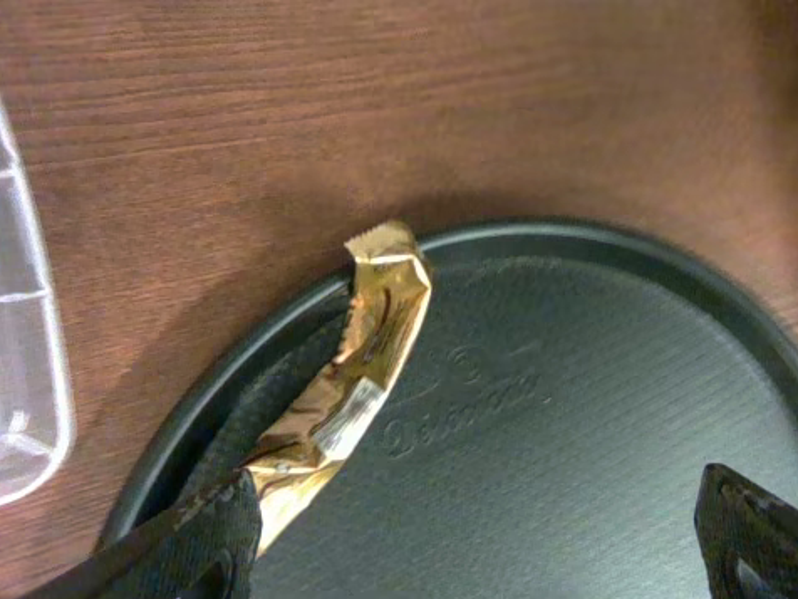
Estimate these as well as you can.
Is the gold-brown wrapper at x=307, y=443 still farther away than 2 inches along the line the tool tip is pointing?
yes

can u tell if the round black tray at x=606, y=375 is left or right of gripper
That's right.

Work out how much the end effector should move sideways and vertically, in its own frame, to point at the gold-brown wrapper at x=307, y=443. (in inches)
It's 2.5 inches left and 2.4 inches down.

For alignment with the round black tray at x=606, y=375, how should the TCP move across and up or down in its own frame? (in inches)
It's 2.4 inches right and 2.9 inches down.

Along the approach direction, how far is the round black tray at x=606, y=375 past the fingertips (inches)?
5.9 inches from the fingertips.

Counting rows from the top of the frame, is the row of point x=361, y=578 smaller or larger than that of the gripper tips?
The row number is larger for point x=361, y=578.

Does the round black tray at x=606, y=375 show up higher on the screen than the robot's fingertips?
Yes.

